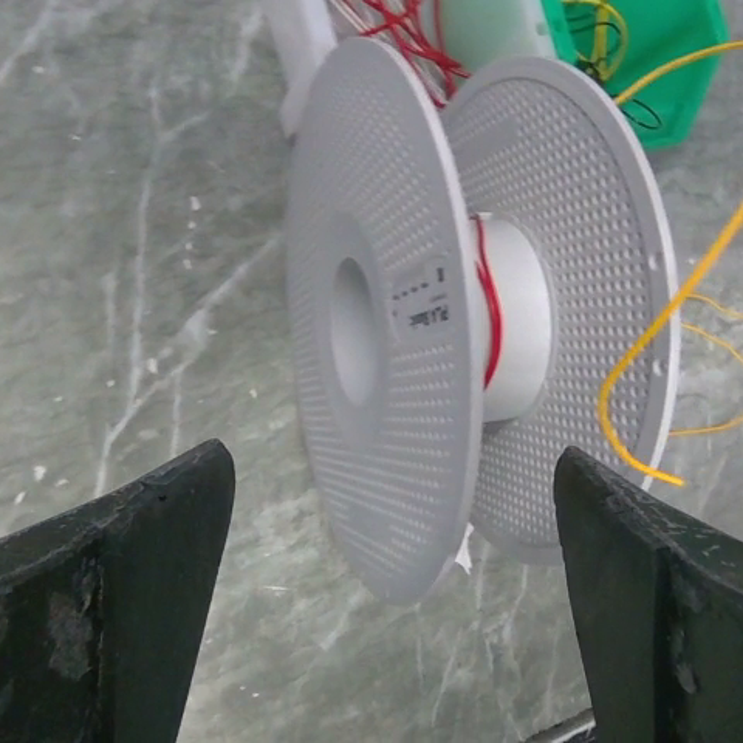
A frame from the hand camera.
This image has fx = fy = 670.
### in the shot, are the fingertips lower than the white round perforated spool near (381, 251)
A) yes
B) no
A) yes

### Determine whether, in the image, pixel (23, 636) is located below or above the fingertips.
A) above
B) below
B) below

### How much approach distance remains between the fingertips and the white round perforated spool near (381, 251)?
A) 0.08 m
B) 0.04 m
A) 0.08 m

